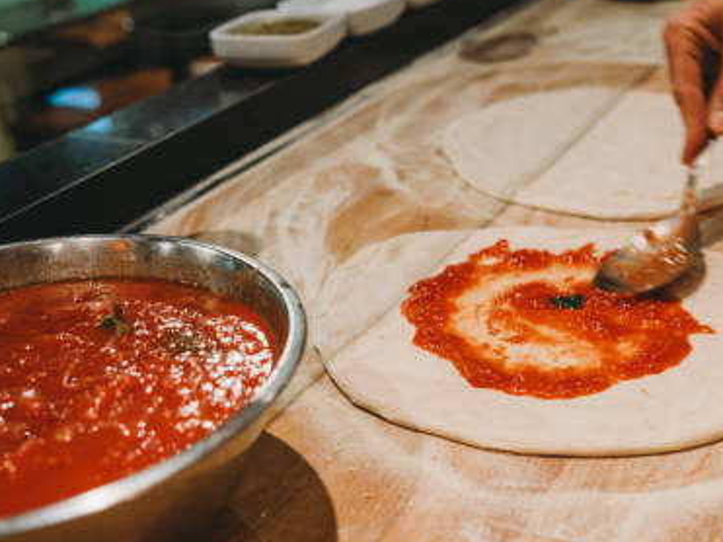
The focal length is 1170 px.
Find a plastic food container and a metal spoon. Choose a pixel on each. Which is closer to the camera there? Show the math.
Plastic food container: pixel (277, 41), depth ~ 99.4 cm
Metal spoon: pixel (657, 250), depth ~ 76.2 cm
Comparison: 76.2 < 99.4
Closer to the camera: metal spoon
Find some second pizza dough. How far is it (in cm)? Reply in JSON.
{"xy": [607, 154], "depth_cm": 95.6}
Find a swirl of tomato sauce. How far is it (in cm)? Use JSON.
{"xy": [546, 322], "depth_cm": 72.2}
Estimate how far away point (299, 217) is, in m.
0.865
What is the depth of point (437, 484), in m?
0.617
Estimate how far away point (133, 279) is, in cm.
64.8
